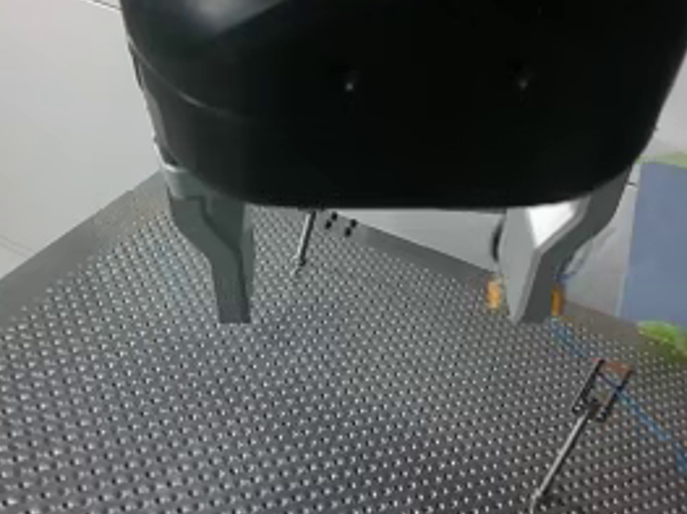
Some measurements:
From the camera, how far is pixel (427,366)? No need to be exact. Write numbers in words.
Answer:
eighty-nine centimetres
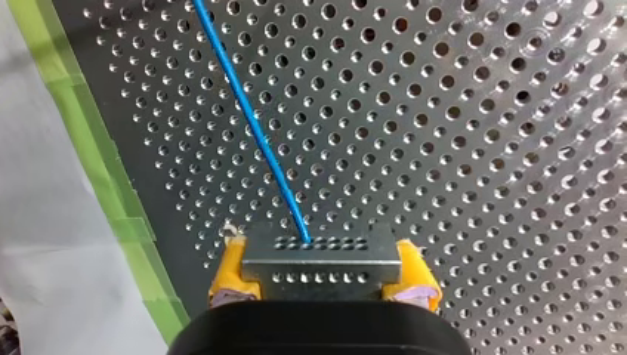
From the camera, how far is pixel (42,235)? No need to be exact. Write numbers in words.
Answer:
forty-six centimetres
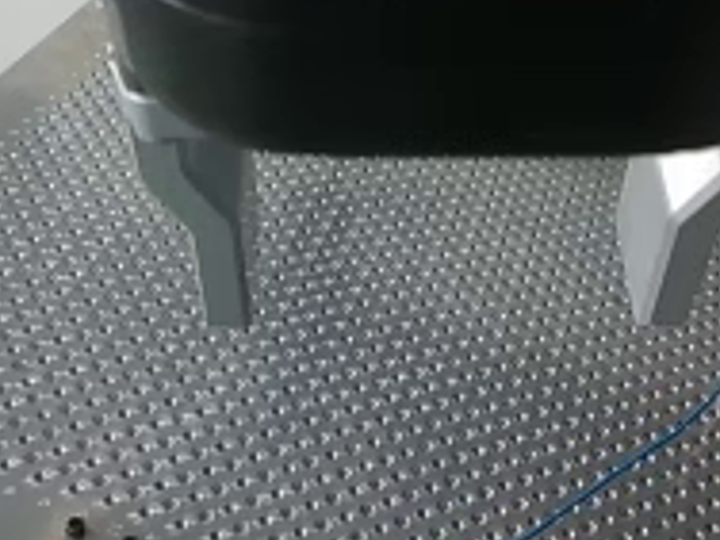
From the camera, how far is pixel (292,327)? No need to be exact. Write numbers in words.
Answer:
seventy-five centimetres
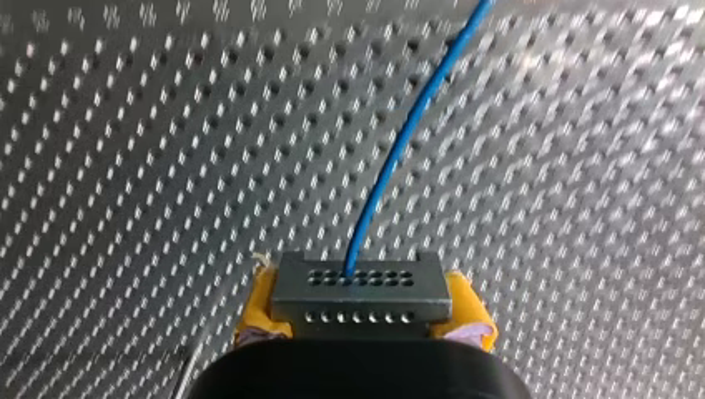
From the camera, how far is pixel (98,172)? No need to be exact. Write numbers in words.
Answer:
thirty-two centimetres
